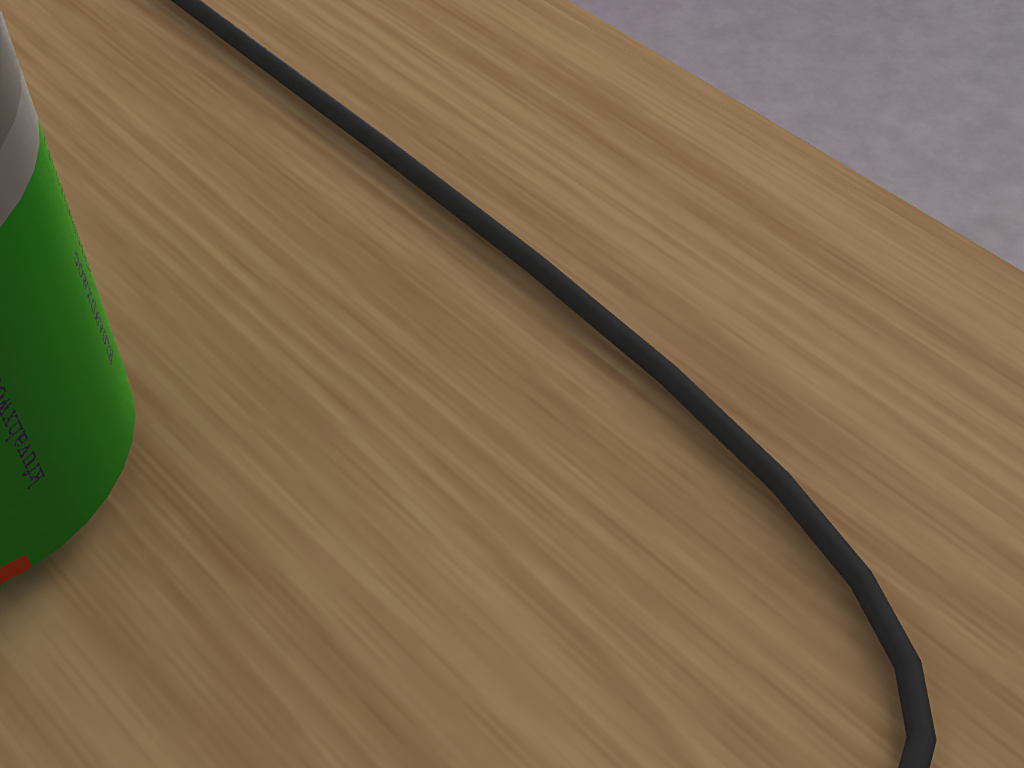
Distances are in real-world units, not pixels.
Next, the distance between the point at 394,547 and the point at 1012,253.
241.9 cm.

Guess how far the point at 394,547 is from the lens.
21.3 cm.

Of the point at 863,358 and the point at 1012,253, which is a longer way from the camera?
The point at 1012,253.

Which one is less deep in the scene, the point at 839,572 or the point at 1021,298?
The point at 839,572.

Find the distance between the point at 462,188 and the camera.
26.5 cm.

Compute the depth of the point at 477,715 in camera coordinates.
19.4 cm.

